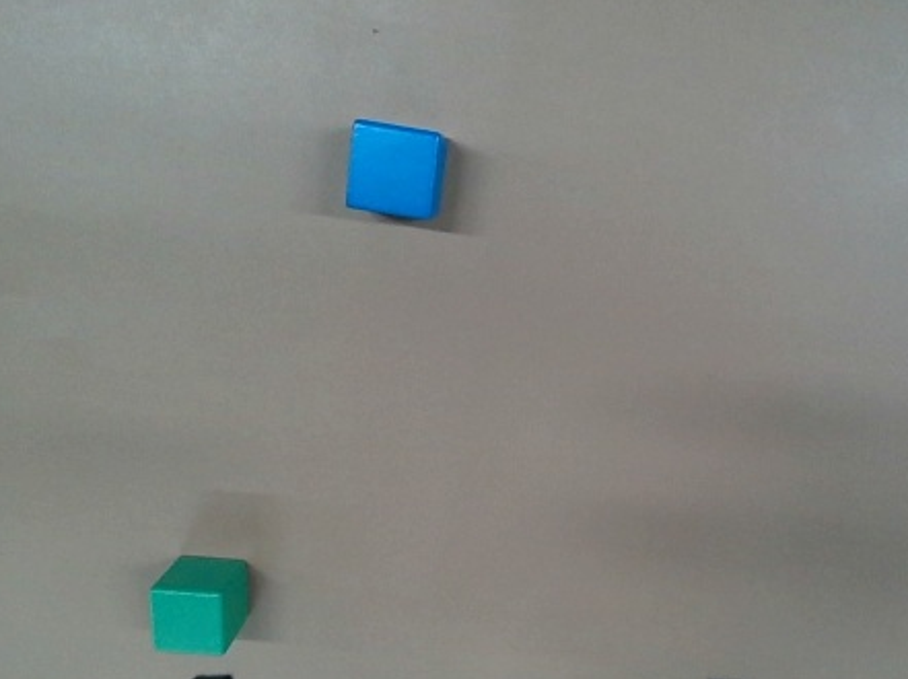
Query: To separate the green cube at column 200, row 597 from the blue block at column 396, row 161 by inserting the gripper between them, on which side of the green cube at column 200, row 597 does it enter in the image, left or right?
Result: Right.
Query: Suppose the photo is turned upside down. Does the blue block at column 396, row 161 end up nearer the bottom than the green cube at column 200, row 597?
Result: Yes.
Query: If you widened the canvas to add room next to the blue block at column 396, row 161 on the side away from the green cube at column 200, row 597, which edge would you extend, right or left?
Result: Right.
